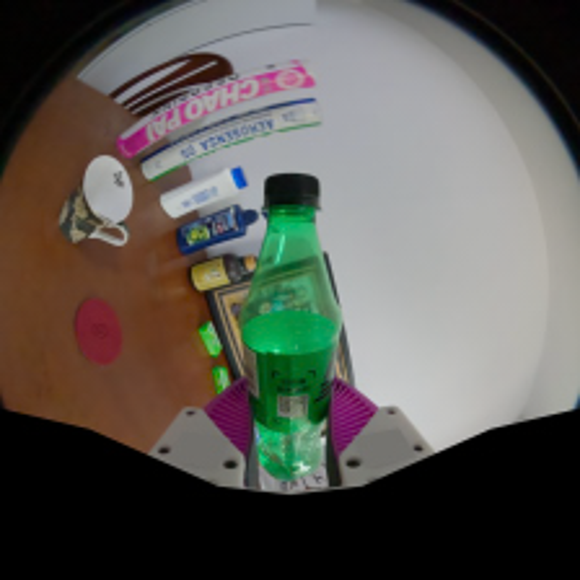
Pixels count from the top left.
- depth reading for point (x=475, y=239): 620 millimetres
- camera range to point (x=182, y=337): 438 millimetres
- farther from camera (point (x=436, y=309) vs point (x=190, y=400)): point (x=436, y=309)
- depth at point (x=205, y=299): 598 millimetres
